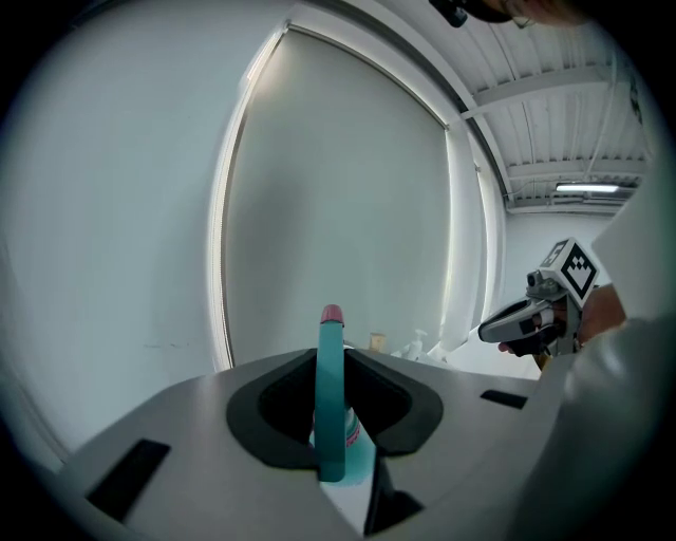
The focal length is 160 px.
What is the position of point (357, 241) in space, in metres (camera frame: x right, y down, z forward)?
(0.077, -0.113, 0.593)

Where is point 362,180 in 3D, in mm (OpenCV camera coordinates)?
(103, -368, 588)

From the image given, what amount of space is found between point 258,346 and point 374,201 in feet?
2.242

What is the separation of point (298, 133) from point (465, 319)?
5.273 ft

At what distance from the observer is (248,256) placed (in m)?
0.409

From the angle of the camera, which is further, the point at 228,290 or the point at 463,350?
the point at 463,350

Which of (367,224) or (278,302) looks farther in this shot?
(367,224)

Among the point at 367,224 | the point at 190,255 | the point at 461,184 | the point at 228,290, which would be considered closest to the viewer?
the point at 190,255

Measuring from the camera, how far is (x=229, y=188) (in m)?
0.363

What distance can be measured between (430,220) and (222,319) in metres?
1.109

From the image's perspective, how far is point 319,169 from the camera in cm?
49.2

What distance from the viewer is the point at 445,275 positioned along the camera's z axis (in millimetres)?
1027

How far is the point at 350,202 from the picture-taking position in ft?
1.849

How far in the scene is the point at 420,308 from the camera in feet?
2.870

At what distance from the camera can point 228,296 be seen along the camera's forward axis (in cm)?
38.7

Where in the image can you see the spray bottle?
[329,407]

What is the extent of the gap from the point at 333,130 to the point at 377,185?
0.290m

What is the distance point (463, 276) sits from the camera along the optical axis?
1.091 meters
